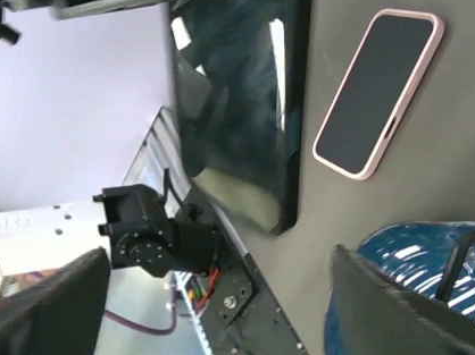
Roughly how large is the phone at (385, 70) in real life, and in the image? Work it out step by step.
Actual span ≈ 15.3 cm
Edge pixels: (336, 170), (415, 11)
Apparent span = √((415 − 336)² + (170 − 11)²) = 178 px
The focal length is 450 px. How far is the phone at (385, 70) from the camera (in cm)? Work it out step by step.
Depth = focal length × actual span ÷ apparent span = 450 × 15.3 ÷ 178 = 38.7 cm
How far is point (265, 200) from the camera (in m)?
0.186
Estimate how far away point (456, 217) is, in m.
0.330
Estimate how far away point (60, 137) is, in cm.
73.5
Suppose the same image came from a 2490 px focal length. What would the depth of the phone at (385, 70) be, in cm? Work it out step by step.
Depth = focal length × actual span ÷ apparent span = 2490 × 15.3 ÷ 178 = 214.0 cm
